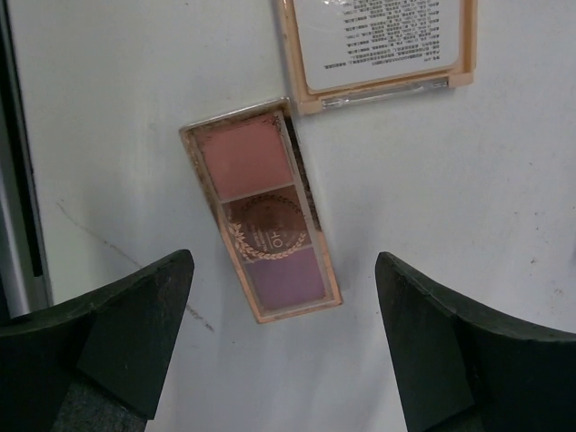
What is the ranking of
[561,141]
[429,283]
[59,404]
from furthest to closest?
[561,141], [429,283], [59,404]

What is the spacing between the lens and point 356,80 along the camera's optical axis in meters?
0.14

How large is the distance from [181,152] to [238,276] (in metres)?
0.07

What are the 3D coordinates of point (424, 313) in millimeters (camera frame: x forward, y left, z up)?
(92, -36, -25)

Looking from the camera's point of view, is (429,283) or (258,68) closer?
(429,283)

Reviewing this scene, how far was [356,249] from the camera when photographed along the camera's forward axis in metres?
0.18

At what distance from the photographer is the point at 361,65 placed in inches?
5.40

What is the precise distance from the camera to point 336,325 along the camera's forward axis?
198 mm

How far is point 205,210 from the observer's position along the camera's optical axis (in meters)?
0.17

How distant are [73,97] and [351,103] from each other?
114mm

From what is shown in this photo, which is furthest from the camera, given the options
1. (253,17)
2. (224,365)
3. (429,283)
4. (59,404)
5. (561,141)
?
(224,365)

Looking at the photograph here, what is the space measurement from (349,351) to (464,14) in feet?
0.57

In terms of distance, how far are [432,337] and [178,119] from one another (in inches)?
4.94

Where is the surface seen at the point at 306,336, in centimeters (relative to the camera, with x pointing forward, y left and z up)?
(20.2, -1.1, -6.8)

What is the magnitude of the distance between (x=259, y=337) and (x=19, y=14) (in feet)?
0.59

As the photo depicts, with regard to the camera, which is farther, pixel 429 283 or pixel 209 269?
pixel 209 269

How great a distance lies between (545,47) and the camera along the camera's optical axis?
139 millimetres

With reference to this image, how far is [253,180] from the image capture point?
0.16 meters

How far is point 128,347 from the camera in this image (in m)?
0.10

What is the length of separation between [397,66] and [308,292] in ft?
0.37

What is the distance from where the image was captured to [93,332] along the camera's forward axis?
0.264 ft

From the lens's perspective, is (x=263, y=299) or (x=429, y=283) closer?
(x=429, y=283)

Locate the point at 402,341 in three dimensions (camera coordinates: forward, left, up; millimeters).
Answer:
(111, -36, -40)
